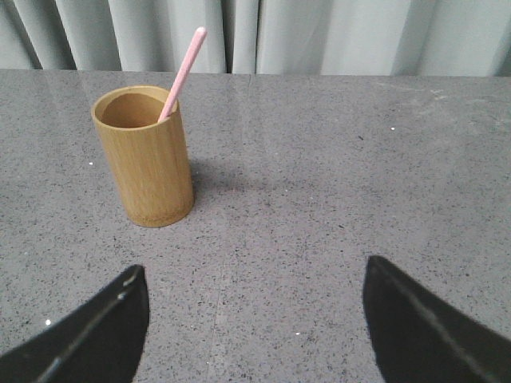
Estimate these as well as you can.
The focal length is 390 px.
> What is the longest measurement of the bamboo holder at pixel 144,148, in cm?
14.7 cm
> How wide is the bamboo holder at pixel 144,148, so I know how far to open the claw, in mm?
74 mm
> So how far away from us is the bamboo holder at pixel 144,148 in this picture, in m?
0.350 m
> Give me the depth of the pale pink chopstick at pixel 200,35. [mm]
288 mm
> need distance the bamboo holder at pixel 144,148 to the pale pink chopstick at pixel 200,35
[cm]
11.4 cm
